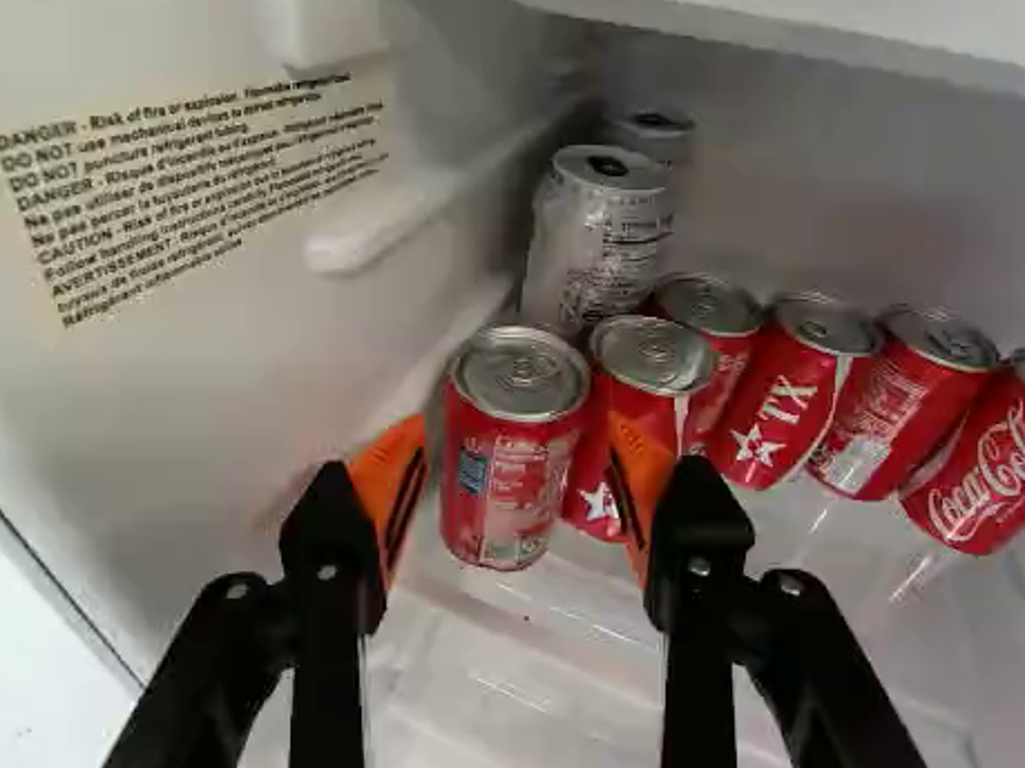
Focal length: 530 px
Q: What's the distance to the red can at pixel (934, 365) from the camera position, in cm?
A: 24.9 cm.
Q: I'm about to grab the taller silver can at pixel (601, 197). How wide is it, in cm?
A: 6.2 cm.
Q: At what distance from the camera does the taller silver can at pixel (601, 197) appear, in cm?
A: 22.7 cm.
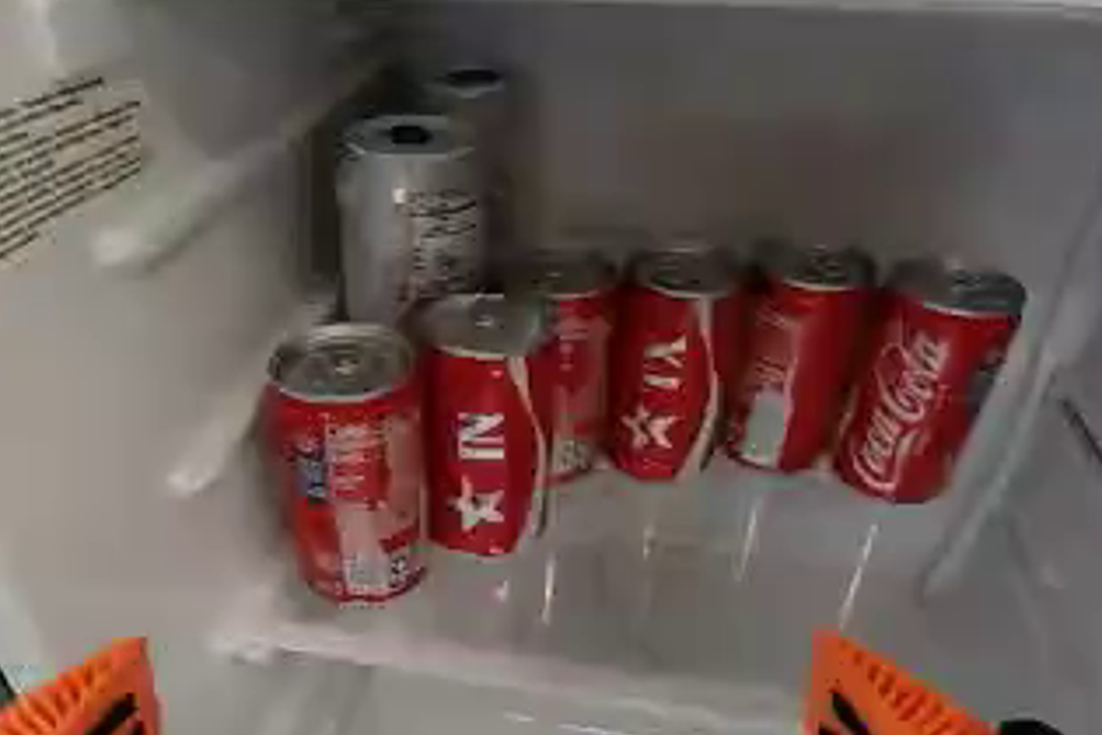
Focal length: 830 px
Q: What's the distance to the red can at pixel (949, 327) from the camera position, in cm?
A: 33.8 cm.
Q: I'm about to grab the red can at pixel (949, 327). How wide is it, in cm?
A: 4.8 cm.
